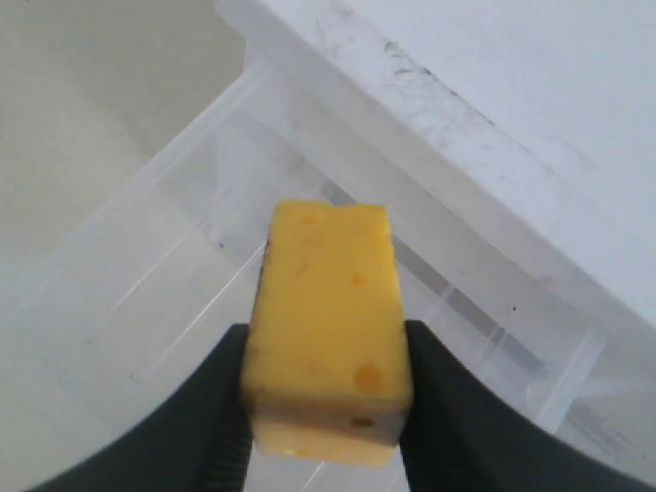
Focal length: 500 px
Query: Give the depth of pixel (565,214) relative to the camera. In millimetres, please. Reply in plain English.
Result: Pixel (565,214) is at a depth of 135 mm.
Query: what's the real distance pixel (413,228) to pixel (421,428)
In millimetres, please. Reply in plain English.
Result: Pixel (413,228) and pixel (421,428) are 121 mm apart.
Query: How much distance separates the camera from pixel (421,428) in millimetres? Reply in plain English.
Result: Pixel (421,428) sits 90 mm from the camera.
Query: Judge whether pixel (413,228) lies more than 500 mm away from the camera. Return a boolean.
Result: False
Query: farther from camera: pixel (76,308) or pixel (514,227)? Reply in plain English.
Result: Checking pixel (76,308) against pixel (514,227), the farther from the camera turns out to be pixel (76,308).
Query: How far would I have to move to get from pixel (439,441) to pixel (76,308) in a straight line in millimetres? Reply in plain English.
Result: The real-world distance between pixel (439,441) and pixel (76,308) is approximately 302 mm.
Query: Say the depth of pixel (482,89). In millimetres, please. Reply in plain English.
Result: Looking through the camera, pixel (482,89) is about 148 mm away.
